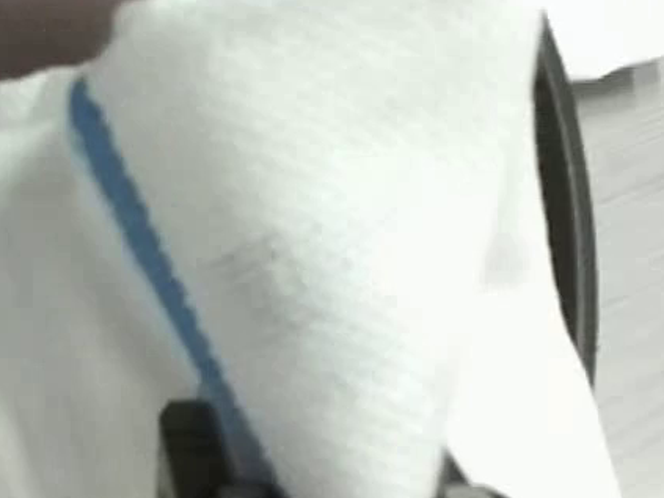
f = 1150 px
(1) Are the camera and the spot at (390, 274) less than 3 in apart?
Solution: no
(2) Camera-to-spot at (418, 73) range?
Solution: 5.4 in
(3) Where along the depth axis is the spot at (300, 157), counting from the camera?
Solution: 5.2 in
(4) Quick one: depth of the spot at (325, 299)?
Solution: 5.1 in
